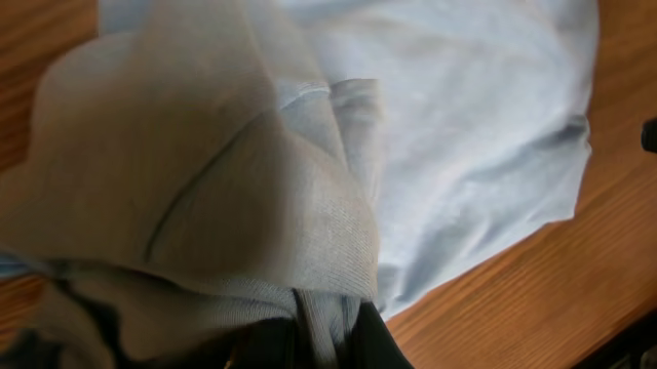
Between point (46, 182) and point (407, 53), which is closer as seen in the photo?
point (46, 182)

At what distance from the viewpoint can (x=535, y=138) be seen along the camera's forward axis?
0.241 meters

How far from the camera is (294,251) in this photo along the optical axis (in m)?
0.084

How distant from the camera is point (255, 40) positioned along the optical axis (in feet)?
0.486

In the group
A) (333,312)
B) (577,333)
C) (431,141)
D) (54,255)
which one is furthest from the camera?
(577,333)

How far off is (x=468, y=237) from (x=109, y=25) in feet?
0.790

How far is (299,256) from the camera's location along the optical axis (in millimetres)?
83

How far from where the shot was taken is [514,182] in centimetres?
24.4

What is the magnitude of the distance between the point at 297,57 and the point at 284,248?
107 millimetres

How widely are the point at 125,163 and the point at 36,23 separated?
7.2cm

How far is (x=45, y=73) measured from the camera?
0.471 feet

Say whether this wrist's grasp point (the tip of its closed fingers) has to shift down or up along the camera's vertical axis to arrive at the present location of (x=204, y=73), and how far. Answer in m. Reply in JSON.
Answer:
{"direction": "up", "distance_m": 0.081}

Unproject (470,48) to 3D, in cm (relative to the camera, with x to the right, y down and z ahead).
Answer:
(8.4, -8.1, 19.7)

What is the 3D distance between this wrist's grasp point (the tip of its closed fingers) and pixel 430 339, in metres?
0.218

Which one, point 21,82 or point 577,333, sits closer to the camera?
point 21,82

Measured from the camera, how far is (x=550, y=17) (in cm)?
22.6

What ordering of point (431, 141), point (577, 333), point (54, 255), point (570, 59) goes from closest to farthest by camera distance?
point (54, 255) < point (431, 141) < point (570, 59) < point (577, 333)

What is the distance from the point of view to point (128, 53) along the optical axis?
137mm

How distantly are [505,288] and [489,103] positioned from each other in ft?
0.560

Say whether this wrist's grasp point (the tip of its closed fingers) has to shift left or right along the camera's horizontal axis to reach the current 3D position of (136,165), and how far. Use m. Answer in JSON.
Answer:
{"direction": "left", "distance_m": 0.077}

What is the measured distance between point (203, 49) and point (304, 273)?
4.31 inches

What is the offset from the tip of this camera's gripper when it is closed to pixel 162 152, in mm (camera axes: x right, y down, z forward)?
(-66, -47, 37)

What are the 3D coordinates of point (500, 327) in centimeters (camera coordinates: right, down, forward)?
(15.5, 13.0, 30.1)

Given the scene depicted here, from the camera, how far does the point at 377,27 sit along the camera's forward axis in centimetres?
17.4

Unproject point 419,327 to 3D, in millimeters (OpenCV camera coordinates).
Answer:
(71, 114, 266)

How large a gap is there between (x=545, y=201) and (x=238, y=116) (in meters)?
0.243
